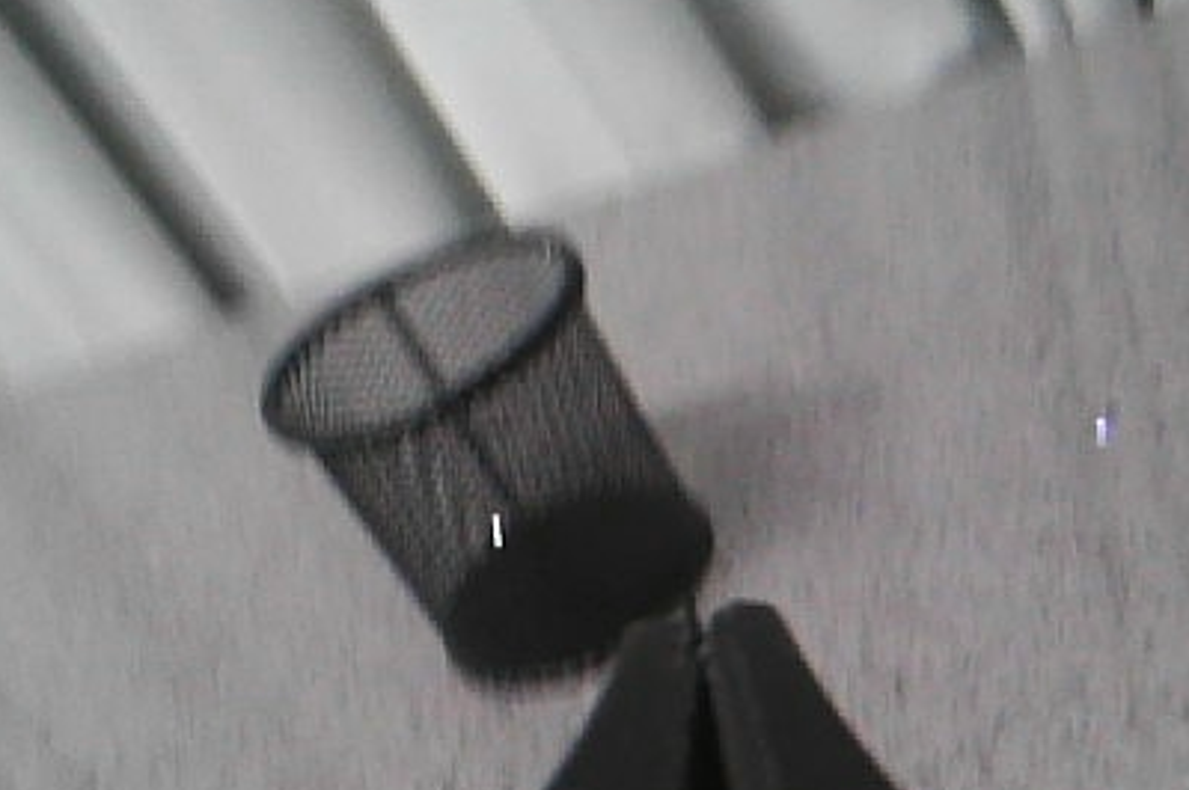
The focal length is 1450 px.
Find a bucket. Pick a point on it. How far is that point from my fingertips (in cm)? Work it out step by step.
Where the fingertips would meet: pixel (715, 723), depth ≈ 11.7 cm
Bucket: pixel (491, 452), depth ≈ 34.2 cm
Ahead = object depth - fingertip depth = 34.2 - 11.7 = 22.5 cm
Right of the fingertips ≈ -5.1 cm
Down from the fingertips ≈ -0.3 cm
Total distance = √(ahead² + right² + down²) = √(22.5² + (-5.1)² + (-0.3)²) = 23.1 cm
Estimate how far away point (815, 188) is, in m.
0.56
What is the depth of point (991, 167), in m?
0.52
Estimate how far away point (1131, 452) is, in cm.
36.4
